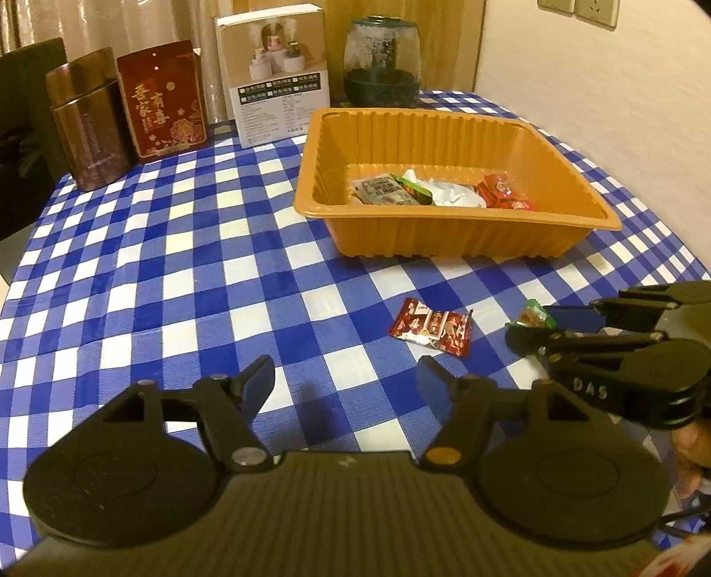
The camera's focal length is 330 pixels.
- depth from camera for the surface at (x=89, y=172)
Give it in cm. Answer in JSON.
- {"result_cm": 34.2}
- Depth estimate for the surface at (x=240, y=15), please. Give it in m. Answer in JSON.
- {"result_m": 0.324}
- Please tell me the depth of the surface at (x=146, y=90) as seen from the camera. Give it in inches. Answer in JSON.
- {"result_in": 12.9}
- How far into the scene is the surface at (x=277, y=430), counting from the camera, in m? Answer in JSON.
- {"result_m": 0.178}
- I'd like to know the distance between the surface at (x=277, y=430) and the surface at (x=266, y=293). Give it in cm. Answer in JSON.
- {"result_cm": 10.8}
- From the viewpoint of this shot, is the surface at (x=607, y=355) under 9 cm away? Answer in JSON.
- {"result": false}
